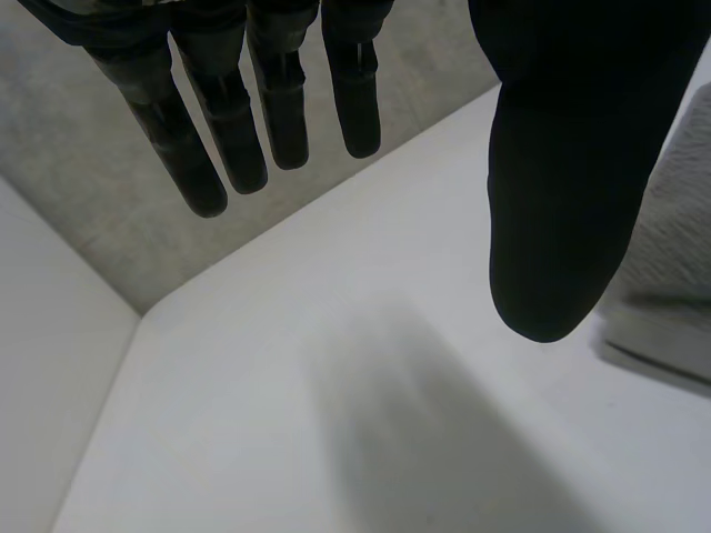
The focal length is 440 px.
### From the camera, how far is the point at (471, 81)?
Roughly 70.5 centimetres from the viewpoint.

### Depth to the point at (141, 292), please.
Its depth is about 71.6 centimetres.

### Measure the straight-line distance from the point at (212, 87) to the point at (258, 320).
Best guess: 38.2 centimetres.

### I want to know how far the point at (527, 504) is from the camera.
18.8 centimetres, roughly.

